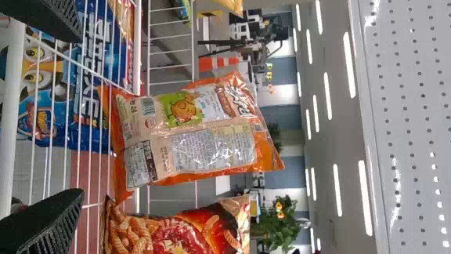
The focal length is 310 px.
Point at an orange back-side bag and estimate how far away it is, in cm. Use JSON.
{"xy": [203, 131], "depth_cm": 40.8}
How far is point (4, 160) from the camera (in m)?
0.25
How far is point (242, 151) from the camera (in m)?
0.41
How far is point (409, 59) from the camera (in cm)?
41.4
